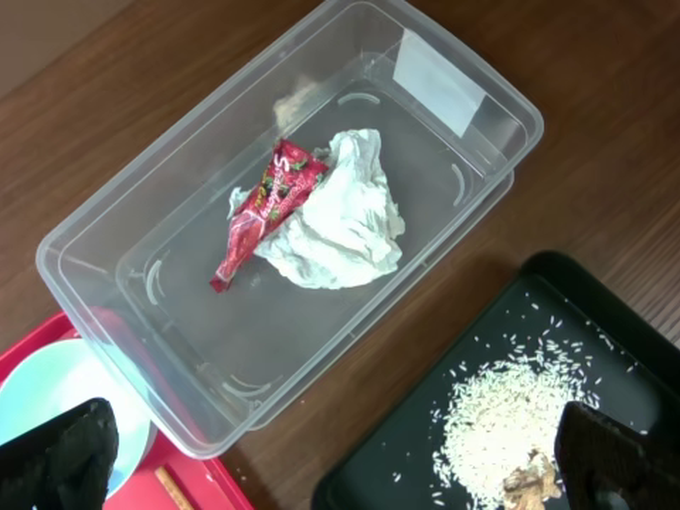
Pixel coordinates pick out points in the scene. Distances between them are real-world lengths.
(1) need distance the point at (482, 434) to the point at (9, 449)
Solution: Best guess: 350 millimeters.
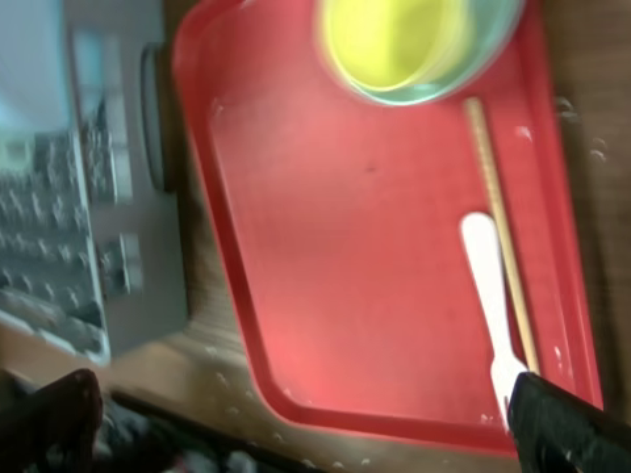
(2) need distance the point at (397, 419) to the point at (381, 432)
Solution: Best guess: 21 millimeters.
